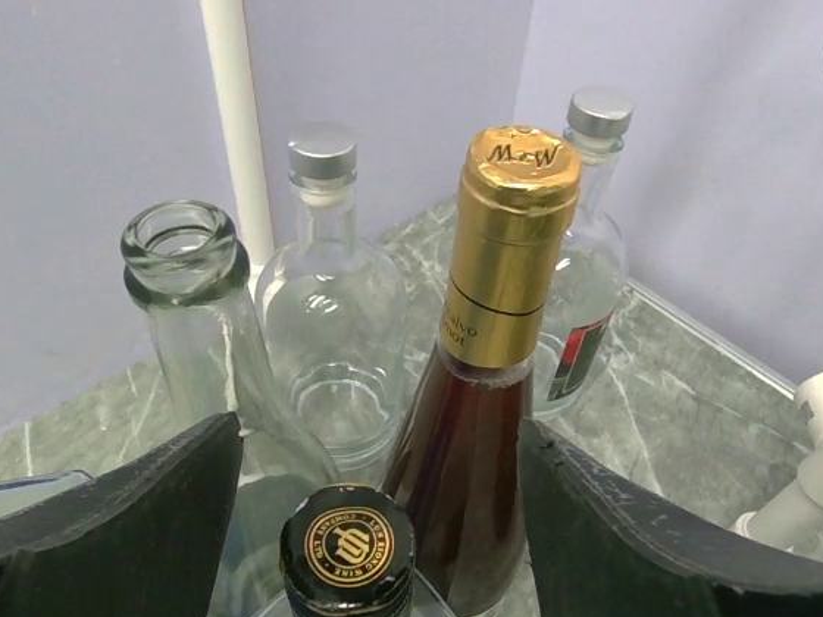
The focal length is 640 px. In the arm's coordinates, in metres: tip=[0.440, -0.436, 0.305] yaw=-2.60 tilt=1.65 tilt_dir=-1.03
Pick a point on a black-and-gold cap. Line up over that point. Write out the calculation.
Black-and-gold cap: at (347, 535)
Where the gripper would land: below the picture
Error right in the picture ≈ -0.005 m
Error up in the picture ≈ -0.026 m (measured in the arm's xy plane; from this camera angle, the point appears above the landing spot)
Picture right, in the arm's axes = (cos(yaw), sin(yaw)) = (cos(-2.60), sin(-2.60)) = (-0.857, -0.516)
Picture up, in the arm's axes = (-sin(yaw), cos(yaw)) = (0.516, -0.857)
Move = error right × picture right + error up × picture up = -0.005 × (-0.857, -0.516) + (-0.026) × (0.516, -0.857) = (-0.009, 0.025) m
Target = tip + move = (0.440, -0.436) + (-0.009, 0.025) = (0.431, -0.411) m
Distance to move = √((-0.009)² + 0.025²) = 0.027 m
Lined up before the move (within 0.02 m)? 0.027 ≥ 0.02, so no
